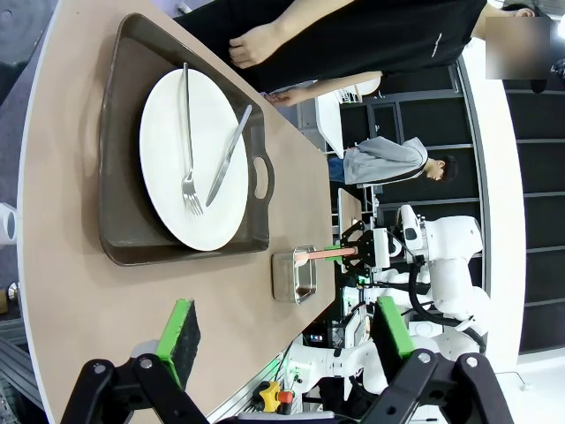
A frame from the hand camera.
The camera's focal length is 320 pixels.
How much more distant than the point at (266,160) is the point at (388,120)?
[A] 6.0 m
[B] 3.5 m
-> [B]
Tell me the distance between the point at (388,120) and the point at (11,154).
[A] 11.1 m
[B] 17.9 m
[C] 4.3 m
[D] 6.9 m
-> [C]
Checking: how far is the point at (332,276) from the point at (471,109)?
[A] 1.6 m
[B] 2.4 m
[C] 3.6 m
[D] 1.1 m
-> [C]
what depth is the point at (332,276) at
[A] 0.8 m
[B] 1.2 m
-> [B]
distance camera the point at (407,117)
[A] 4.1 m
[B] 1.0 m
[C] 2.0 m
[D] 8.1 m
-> [A]
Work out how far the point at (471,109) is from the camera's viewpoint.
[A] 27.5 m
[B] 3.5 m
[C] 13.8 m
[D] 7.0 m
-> [B]
